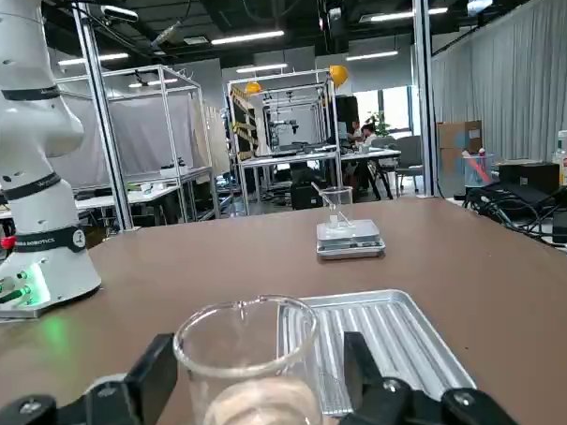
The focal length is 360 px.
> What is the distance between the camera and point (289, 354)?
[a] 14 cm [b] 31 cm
a
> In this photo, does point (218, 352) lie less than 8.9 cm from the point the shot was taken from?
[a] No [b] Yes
a
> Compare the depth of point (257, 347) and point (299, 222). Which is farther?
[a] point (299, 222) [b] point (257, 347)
a
